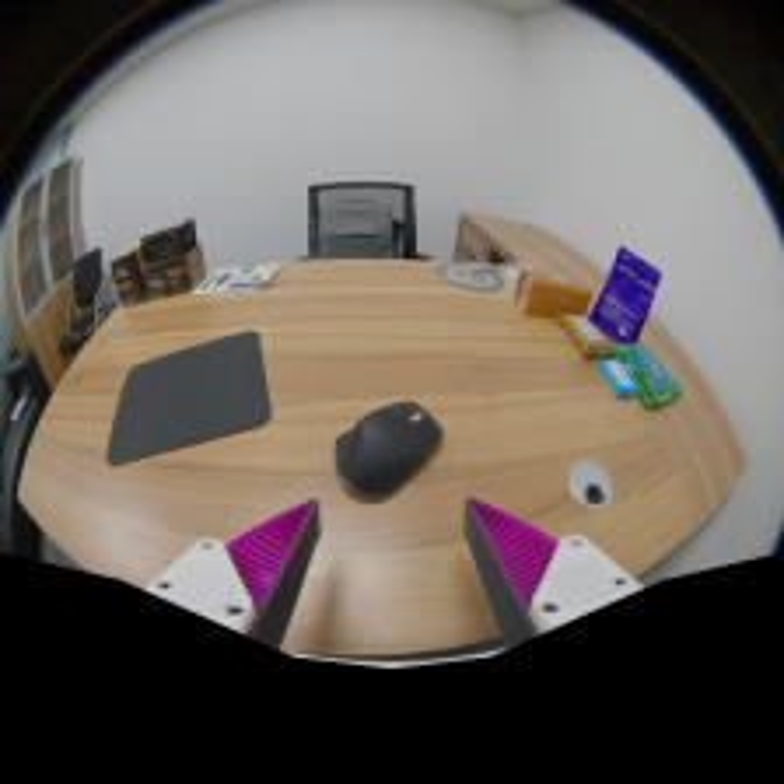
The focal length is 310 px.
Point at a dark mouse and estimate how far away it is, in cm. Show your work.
Position in the image: (386, 446)
Opposite edges: (357, 420), (411, 474)
Apparent span = √((411 - 357)² + (474 - 420)²) = 76 px
Actual span ≈ 7.1 cm
Distance = focal length × actual span / apparent span = 310 × 7.1 / 76 = 29.0 cm
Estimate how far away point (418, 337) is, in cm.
46.6
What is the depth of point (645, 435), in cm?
33.9
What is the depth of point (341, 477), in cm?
26.6
